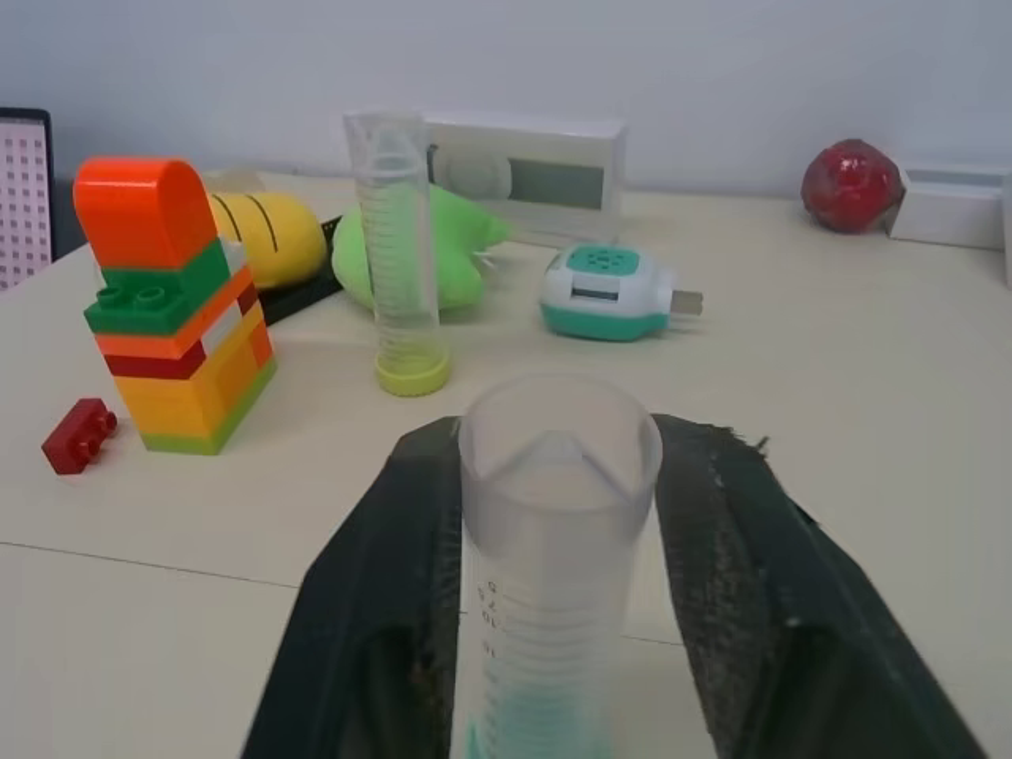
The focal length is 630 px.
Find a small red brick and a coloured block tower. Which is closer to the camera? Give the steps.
Small red brick: at (78, 435), depth: about 26.2 cm
Coloured block tower: at (166, 302), depth: about 23.6 cm
Compare the depths: 23.6 < 26.2
Closer: coloured block tower
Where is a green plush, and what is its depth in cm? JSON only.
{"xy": [451, 255], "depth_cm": 34.2}
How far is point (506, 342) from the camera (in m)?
0.340
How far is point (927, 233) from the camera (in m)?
0.452
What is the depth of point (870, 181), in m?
0.440
